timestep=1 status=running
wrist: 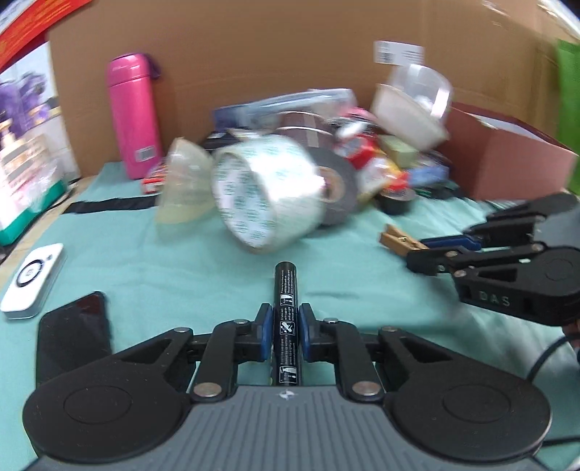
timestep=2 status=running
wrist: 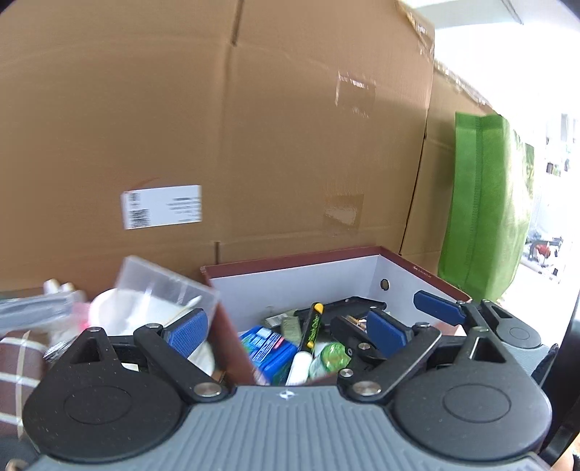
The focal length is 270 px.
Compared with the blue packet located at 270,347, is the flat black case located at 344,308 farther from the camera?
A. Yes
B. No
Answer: A.
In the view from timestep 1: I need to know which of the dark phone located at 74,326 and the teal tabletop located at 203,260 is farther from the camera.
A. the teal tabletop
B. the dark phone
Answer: A.
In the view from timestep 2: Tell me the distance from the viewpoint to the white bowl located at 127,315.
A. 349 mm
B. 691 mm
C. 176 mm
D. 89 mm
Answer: C.
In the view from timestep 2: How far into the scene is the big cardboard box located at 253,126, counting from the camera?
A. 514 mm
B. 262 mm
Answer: B.
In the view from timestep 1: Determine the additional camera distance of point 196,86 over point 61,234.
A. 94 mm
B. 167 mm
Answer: A.
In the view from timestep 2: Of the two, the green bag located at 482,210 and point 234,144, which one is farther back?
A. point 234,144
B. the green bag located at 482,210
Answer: B.
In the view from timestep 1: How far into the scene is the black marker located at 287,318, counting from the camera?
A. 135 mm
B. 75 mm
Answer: A.
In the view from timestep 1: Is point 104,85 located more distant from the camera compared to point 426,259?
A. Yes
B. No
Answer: A.
